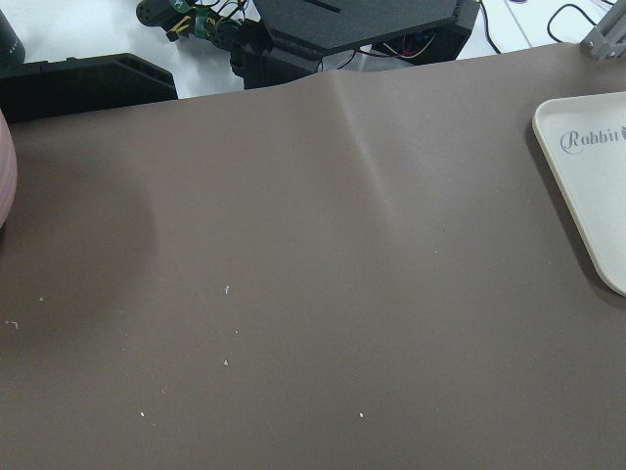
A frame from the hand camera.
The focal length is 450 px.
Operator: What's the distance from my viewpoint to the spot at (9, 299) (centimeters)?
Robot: It's about 36.1 cm away.
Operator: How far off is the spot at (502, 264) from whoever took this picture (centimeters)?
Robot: Roughly 41.8 cm from the viewpoint.
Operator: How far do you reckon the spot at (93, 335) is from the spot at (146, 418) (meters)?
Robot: roughly 0.078 m
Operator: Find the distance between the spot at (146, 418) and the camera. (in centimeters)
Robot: It's 33.9 cm away.
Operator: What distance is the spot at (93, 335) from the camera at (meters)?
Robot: 0.357 m, roughly.
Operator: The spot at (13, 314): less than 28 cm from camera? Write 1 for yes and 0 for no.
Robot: 0
